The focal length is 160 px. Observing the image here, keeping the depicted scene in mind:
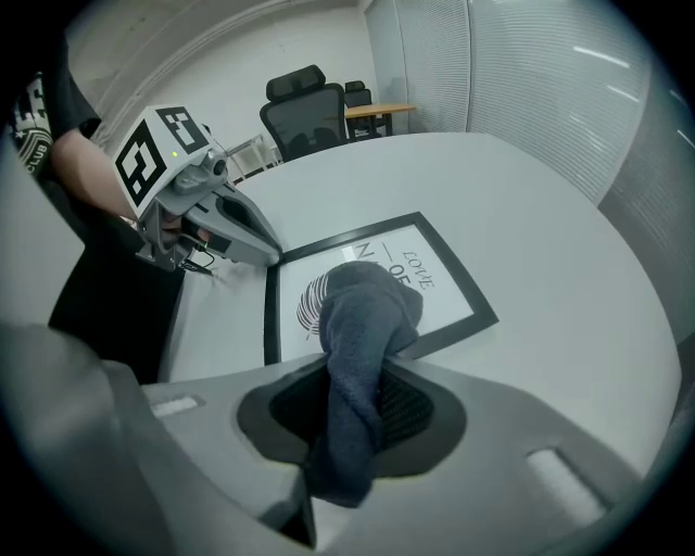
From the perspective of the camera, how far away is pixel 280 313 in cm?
16.6

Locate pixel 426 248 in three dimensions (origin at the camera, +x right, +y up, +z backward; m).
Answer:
(0.085, 0.028, -0.173)

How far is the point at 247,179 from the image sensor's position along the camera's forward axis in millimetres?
467

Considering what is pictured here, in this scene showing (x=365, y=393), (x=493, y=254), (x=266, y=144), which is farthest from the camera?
(x=266, y=144)

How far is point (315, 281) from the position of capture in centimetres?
17.7

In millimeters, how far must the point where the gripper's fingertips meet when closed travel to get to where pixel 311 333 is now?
51

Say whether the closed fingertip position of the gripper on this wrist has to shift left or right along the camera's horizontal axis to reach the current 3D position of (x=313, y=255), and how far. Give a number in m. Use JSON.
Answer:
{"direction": "left", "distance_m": 0.038}

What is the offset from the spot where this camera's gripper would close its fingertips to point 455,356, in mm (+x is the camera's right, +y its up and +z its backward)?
(94, -16, -7)

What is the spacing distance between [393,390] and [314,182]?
36.6 centimetres

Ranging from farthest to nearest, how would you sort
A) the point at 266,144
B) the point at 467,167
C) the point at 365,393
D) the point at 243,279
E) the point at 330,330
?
the point at 266,144
the point at 467,167
the point at 243,279
the point at 330,330
the point at 365,393

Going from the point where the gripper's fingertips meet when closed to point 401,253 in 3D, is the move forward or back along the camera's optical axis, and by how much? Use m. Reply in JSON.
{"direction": "forward", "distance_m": 0.069}

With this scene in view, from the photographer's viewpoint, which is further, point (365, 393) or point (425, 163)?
point (425, 163)

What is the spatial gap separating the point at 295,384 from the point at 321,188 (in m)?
0.321

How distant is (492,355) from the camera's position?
106mm

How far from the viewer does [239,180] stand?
2.834 metres

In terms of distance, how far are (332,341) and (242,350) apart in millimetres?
128

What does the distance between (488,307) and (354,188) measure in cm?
26.5

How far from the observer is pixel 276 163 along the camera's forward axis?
2.605m

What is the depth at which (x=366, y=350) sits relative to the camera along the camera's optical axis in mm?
86

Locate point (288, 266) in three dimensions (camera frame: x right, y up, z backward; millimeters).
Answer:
(-77, 8, -198)

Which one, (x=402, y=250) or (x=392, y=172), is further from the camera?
(x=392, y=172)

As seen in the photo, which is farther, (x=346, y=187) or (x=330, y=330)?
(x=346, y=187)

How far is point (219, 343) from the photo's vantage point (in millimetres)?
163

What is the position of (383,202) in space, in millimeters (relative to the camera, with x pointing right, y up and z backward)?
(51, 107, -236)

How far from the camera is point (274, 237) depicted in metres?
0.182

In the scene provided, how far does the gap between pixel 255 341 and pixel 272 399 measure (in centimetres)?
13.1

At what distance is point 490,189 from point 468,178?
0.046m
